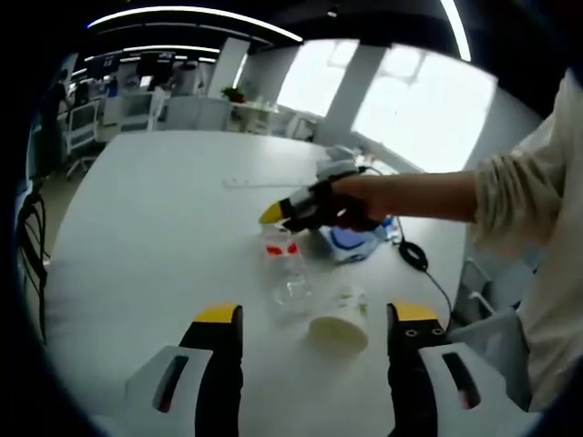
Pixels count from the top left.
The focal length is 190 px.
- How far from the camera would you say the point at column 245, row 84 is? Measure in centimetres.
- 445.5 centimetres
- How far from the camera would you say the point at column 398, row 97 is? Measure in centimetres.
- 209.3 centimetres
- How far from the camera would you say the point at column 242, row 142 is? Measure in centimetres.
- 78.7 centimetres
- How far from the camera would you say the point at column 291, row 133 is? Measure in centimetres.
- 294.9 centimetres
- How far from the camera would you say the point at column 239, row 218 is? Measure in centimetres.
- 36.5 centimetres
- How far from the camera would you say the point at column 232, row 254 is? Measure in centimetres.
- 28.9 centimetres
